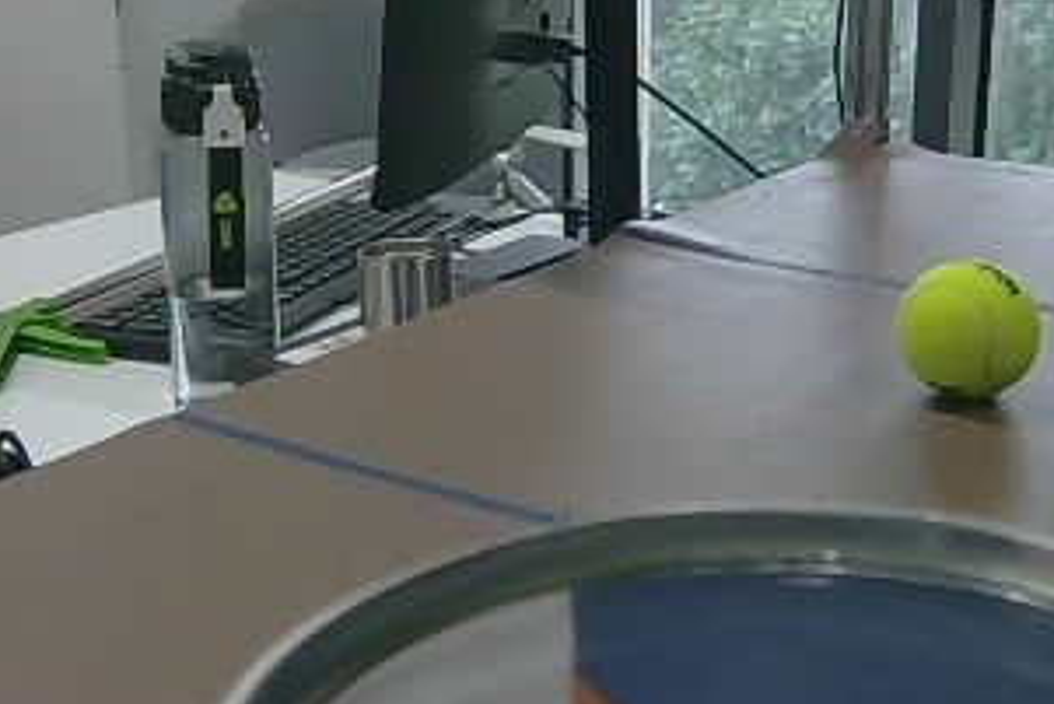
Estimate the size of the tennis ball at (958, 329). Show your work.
Actual span ≈ 6.5 cm
Edges: (898, 329), (1038, 329)
Apparent span = 1038 - 898 = 140 px
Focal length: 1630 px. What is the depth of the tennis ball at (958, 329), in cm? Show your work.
Depth = focal length * actual span / apparent span = 1630 * 6.5 / 140 = 75.7 cm
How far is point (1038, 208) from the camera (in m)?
1.182
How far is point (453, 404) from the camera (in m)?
0.778
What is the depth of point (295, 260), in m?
1.340
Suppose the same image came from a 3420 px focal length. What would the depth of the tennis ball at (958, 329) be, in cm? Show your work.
Depth = focal length * actual span / apparent span = 3420 * 6.5 / 140 = 158.8 cm
